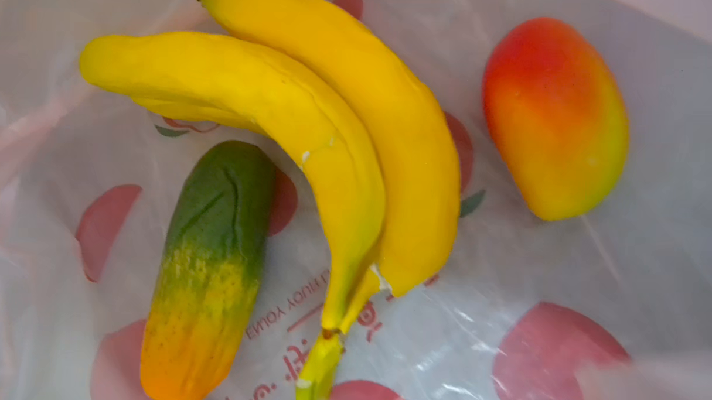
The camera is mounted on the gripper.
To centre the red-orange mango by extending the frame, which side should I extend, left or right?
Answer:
Right.
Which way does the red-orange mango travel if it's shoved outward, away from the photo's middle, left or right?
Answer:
Right.
